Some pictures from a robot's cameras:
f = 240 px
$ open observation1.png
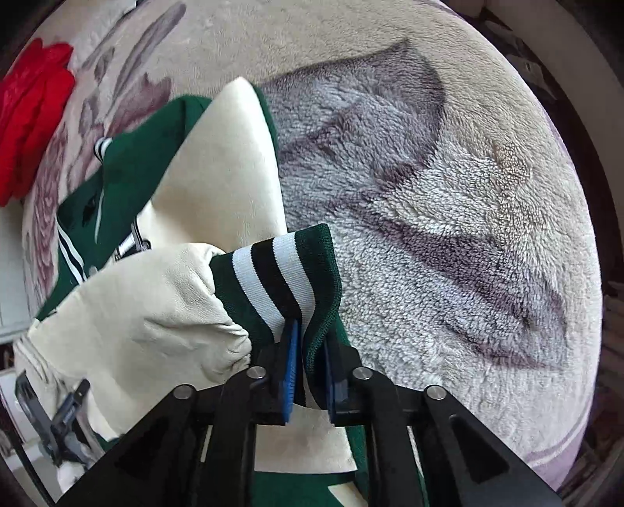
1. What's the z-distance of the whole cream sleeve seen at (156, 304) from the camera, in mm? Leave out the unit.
108
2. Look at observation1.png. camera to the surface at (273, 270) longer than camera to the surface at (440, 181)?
no
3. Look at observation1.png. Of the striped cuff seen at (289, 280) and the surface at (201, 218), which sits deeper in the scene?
surface at (201, 218)
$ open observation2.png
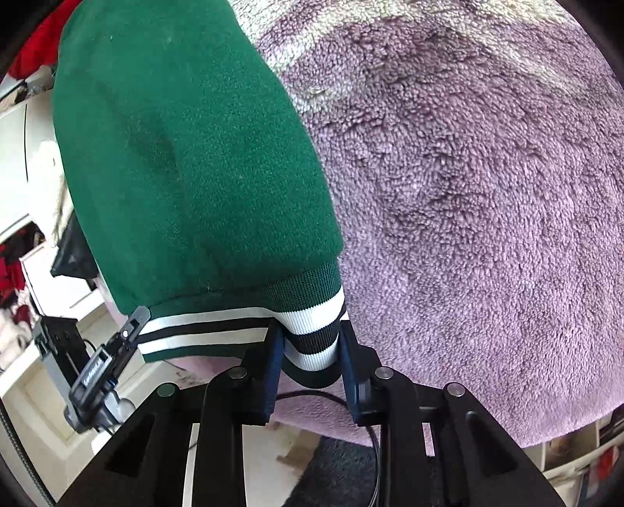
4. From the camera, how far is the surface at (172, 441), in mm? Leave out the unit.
42
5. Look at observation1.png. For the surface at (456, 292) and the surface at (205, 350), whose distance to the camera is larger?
surface at (456, 292)
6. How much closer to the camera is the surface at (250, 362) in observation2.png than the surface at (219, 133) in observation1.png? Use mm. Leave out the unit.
41
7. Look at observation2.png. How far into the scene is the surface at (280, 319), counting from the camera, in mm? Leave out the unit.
99
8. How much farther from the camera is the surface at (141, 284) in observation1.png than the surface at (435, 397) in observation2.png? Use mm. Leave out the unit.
50
